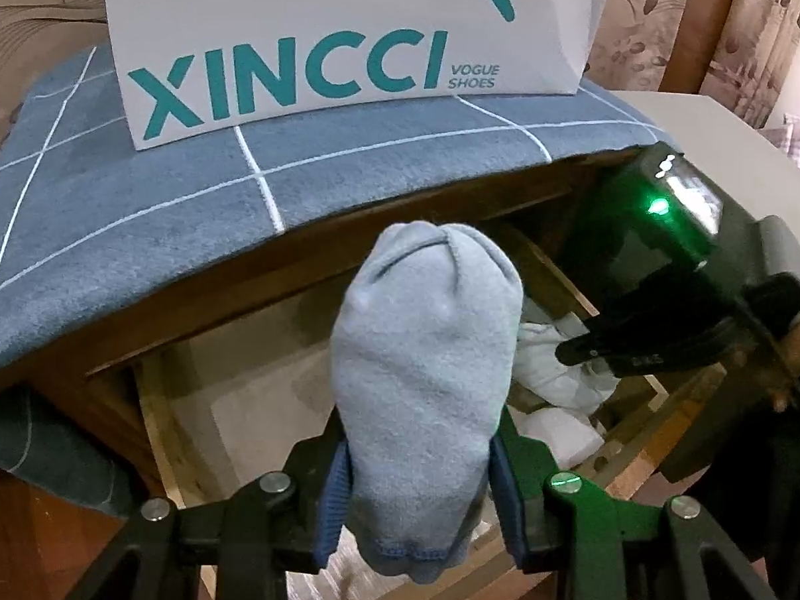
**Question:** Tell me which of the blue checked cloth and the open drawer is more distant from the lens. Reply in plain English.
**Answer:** The open drawer, it's more distant.

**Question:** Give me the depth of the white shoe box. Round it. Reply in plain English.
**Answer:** Approximately 17 cm.

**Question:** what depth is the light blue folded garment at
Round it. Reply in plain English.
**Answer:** Depth: 9 cm.

